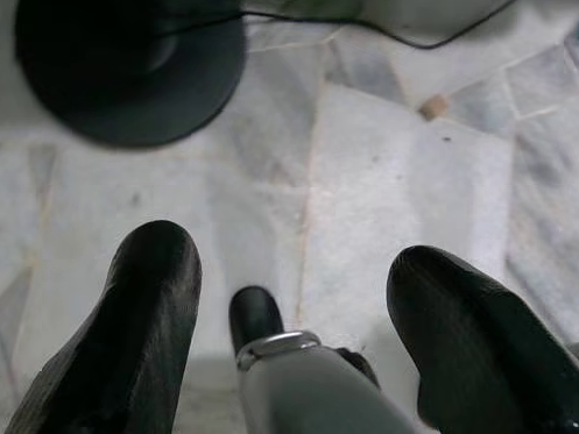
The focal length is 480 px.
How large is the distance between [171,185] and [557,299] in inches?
22.61

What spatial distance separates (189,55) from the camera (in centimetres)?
63.0

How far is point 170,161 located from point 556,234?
56.3 centimetres

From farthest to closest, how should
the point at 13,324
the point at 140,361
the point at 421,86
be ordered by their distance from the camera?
the point at 421,86, the point at 13,324, the point at 140,361

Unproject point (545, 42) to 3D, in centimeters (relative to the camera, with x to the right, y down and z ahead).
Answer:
(37.8, -25.8, 72.5)

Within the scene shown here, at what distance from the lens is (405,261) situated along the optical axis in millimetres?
100

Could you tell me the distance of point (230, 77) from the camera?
64.2 cm

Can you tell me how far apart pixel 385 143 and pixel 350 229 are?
13.3 centimetres

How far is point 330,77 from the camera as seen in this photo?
677mm

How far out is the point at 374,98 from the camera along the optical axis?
0.68 meters

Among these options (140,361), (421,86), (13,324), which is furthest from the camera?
(421,86)

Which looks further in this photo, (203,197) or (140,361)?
(203,197)

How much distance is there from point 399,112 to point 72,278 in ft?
1.65

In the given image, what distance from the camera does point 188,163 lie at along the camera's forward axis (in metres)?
0.64

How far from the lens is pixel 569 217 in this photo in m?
0.71

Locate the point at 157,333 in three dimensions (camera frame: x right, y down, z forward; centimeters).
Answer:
(-1.9, 1.7, 6.7)

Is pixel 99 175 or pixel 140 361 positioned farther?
pixel 99 175

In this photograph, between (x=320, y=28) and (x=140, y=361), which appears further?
(x=320, y=28)

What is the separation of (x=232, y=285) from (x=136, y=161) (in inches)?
8.32

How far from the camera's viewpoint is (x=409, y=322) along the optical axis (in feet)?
0.32

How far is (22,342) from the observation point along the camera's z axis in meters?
0.59

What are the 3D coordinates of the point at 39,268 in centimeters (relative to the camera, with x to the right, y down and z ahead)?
(-33.0, 6.7, 60.4)
